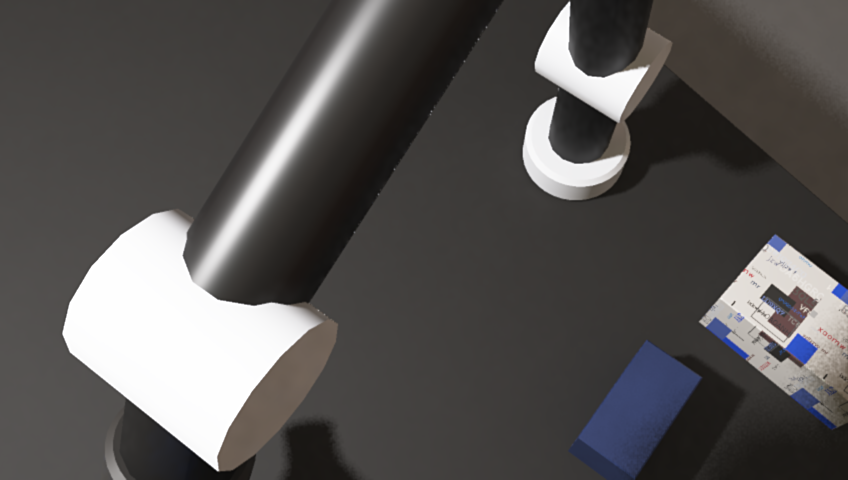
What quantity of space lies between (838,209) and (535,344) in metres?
1.272

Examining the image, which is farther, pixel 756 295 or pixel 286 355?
pixel 756 295

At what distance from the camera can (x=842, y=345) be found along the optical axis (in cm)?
69.1

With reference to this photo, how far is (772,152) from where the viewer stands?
185.8 centimetres

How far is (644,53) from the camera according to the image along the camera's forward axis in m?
0.637

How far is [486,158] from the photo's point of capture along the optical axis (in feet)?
2.677

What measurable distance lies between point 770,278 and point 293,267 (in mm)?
490

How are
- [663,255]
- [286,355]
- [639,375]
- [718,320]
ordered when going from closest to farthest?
1. [286,355]
2. [639,375]
3. [718,320]
4. [663,255]

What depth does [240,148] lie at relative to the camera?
0.332 metres

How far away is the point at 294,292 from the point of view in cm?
32.7

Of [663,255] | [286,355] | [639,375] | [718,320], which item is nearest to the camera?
[286,355]

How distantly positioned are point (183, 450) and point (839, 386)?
50.3 centimetres

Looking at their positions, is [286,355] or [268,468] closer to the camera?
[286,355]

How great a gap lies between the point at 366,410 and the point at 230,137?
0.869 ft

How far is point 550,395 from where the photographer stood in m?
0.741

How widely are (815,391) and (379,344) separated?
1.070ft

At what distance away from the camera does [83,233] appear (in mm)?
793

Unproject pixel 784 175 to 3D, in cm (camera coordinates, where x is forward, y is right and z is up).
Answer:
(80.8, 30.2, 5.4)

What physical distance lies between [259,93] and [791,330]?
0.475 meters

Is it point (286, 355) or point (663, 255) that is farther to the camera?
point (663, 255)

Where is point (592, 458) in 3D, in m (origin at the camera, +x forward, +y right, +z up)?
(0.693, 0.121, -0.157)

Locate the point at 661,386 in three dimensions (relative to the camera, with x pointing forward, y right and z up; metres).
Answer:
(0.685, 0.169, -0.104)

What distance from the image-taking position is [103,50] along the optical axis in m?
0.858
